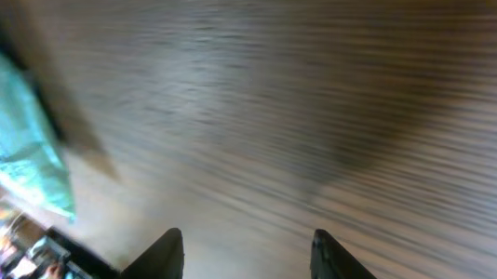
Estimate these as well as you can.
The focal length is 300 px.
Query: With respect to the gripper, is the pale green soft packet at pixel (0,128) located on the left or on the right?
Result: Left, I think.
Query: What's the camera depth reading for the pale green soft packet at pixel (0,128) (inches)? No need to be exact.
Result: The pale green soft packet at pixel (0,128) sits about 7in away.
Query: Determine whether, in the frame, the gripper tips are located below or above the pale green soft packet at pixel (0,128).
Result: In the frame, the gripper tips are below the pale green soft packet at pixel (0,128).
